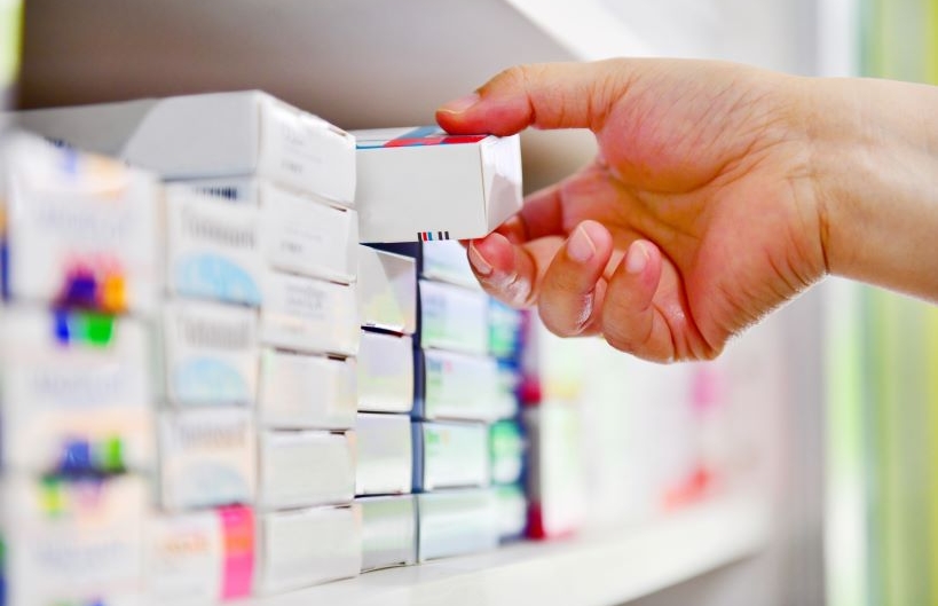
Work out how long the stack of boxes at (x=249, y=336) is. About 0.159 m
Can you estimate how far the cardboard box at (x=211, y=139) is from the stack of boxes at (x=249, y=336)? About 0.066 m
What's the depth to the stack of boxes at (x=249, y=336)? About 0.537 m
